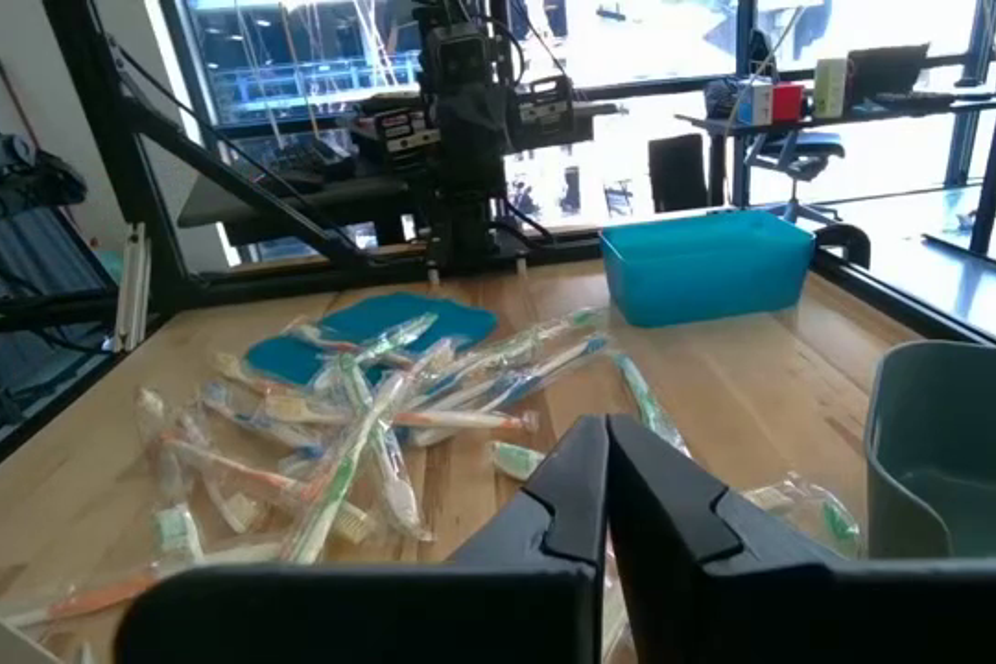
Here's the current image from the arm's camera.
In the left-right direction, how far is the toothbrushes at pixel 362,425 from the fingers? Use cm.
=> left 13.4
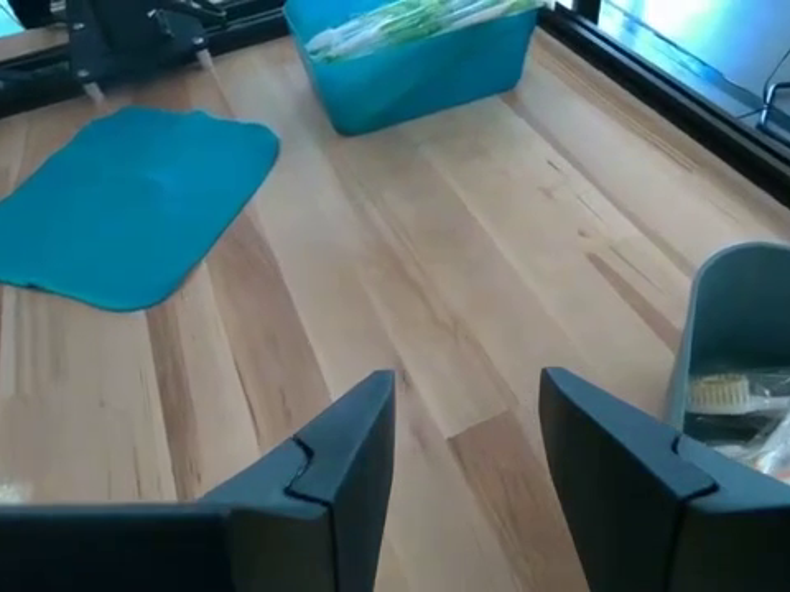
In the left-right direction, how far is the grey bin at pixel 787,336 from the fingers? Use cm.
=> right 16.1
